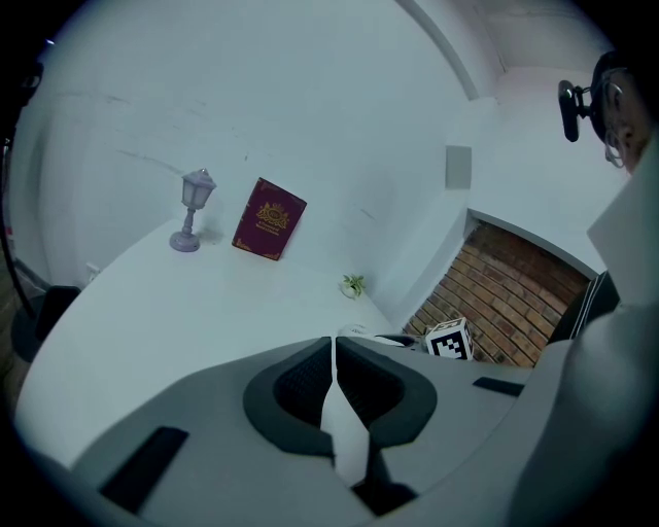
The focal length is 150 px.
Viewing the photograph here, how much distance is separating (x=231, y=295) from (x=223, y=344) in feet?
0.369

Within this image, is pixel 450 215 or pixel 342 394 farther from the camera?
pixel 450 215

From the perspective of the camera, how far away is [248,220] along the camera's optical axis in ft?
1.378

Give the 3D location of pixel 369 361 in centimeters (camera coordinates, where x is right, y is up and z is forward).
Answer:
(1.8, -4.8, 6.6)

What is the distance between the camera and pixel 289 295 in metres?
0.392

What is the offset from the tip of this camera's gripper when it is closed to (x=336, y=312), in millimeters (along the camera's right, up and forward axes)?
(7, -96, 335)

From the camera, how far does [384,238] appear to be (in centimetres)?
70.6

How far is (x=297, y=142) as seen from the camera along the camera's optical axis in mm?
398

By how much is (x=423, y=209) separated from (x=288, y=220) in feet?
2.239

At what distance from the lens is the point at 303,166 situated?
0.442m

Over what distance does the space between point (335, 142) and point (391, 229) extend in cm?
44.6

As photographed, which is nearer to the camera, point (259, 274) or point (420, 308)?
point (259, 274)

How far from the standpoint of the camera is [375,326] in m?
0.483

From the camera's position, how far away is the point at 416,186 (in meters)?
0.640

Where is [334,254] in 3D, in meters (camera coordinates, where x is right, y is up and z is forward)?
(0.013, 0.030, 0.643)

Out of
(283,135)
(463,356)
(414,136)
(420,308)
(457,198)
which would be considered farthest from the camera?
(420,308)

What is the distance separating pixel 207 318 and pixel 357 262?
609 mm

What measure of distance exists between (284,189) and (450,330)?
1.675 feet

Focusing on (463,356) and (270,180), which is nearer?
(463,356)

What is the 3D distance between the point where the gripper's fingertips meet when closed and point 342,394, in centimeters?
19.9

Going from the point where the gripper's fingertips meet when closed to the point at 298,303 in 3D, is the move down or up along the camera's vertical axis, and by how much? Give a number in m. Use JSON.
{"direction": "down", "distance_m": 0.052}

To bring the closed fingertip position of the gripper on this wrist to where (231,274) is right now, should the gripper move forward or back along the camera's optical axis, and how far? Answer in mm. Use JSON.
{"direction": "forward", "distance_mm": 221}

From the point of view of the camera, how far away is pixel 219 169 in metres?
0.351

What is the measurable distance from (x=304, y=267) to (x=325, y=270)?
4.10 inches

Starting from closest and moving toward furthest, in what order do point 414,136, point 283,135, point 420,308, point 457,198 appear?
point 283,135 → point 414,136 → point 457,198 → point 420,308

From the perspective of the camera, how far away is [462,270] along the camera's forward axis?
0.706 meters

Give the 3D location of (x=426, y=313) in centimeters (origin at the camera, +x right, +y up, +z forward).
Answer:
(55.5, -30.0, 79.5)
